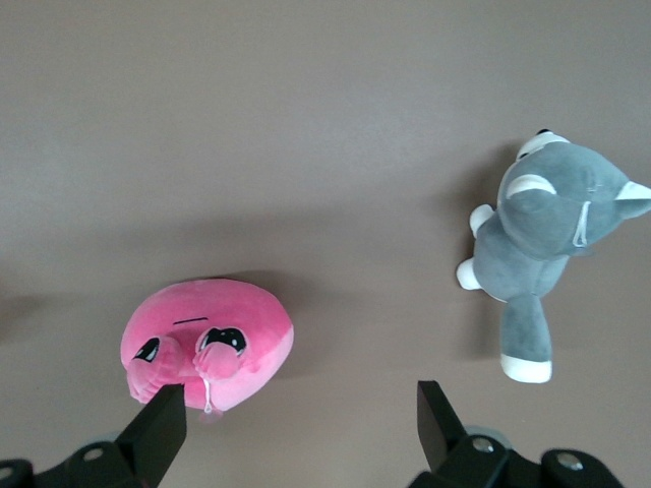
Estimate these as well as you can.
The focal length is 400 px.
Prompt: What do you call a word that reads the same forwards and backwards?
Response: A word that reads the same in both directions is called a palindrome.

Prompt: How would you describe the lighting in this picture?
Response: Dim, with soft shadows

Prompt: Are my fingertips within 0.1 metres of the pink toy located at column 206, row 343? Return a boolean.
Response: false

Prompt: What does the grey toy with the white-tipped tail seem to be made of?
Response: Soft plush fabric

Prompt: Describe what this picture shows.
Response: A pink plush toy with a face and a grey and white plush animal lie on a plain greyish-beige surface, with two black gripper fingers at the bottom edge.

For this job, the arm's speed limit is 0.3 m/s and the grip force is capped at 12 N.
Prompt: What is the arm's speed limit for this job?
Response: The arm's speed limit is 0.3 m/s.

